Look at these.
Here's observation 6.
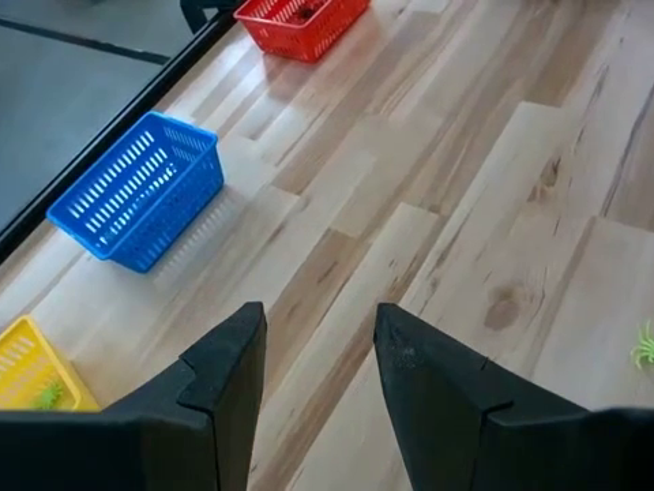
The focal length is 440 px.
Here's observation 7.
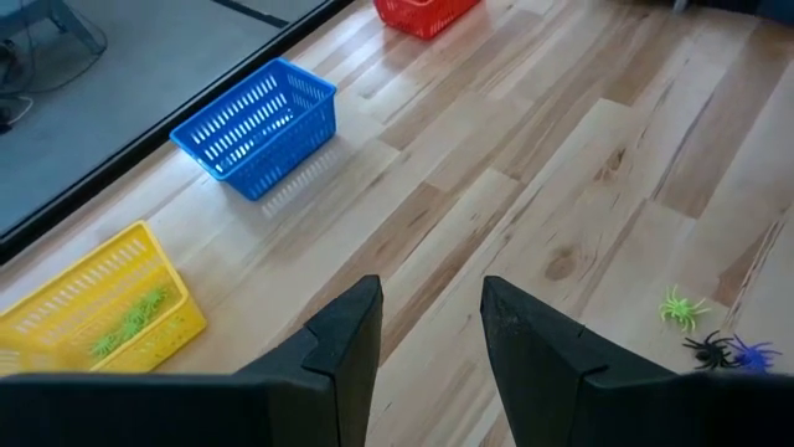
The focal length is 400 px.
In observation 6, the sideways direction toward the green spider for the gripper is left.
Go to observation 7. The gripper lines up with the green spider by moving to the right.
